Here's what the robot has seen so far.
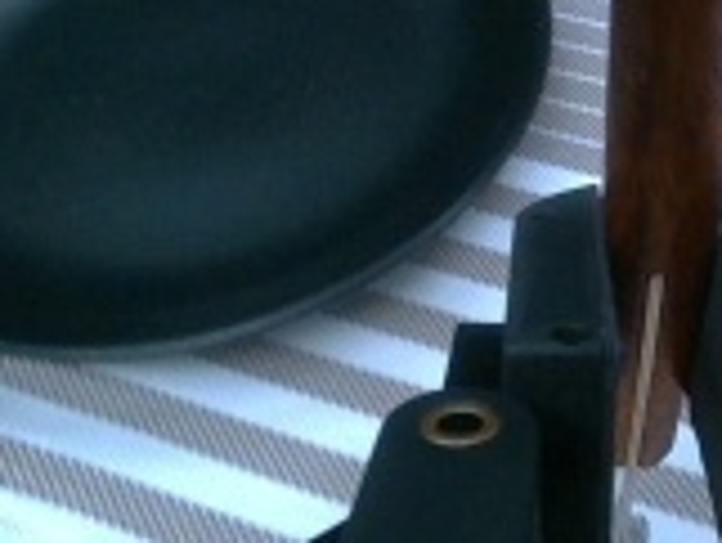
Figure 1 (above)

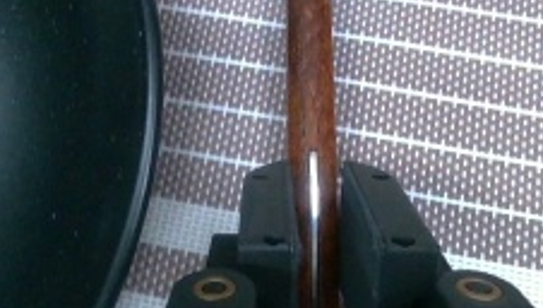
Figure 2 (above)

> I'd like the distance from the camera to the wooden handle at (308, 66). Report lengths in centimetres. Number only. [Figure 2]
10.1
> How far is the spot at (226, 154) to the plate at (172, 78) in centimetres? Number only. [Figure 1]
3.9
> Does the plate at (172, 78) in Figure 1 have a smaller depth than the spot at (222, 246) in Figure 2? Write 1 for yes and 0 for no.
0
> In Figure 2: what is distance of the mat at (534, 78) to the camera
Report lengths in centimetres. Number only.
13.0
